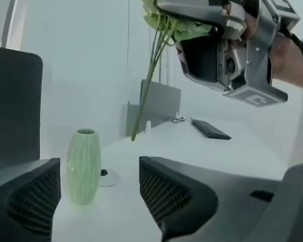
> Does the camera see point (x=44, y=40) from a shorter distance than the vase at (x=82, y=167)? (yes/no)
no
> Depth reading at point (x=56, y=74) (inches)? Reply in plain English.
The distance between the lens and point (x=56, y=74) is 11.6 inches.
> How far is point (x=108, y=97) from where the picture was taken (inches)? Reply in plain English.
By my estimate, point (x=108, y=97) is 21.7 inches from the camera.
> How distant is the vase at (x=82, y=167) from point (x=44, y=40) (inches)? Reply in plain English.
The real-world distance between point (x=44, y=40) and the vase at (x=82, y=167) is approximately 12.9 inches.
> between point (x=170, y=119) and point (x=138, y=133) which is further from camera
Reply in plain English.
From the camera's viewpoint, the farther of point (x=170, y=119) and point (x=138, y=133) is point (x=170, y=119).
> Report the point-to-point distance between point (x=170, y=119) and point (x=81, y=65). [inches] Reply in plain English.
From point (x=170, y=119) to point (x=81, y=65) it is 31.3 inches.
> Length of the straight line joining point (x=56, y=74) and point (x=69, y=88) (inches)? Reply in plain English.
From point (x=56, y=74) to point (x=69, y=88) it is 2.5 inches.
